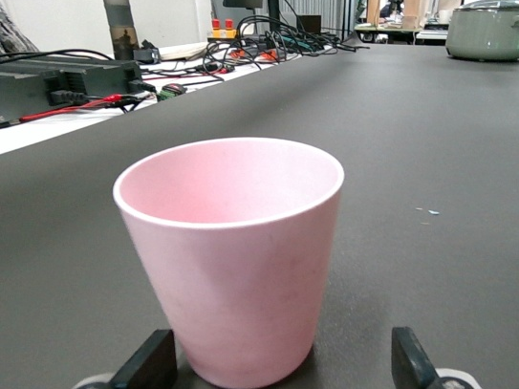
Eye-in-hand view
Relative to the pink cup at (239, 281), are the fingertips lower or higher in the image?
lower
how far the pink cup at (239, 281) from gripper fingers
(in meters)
0.071
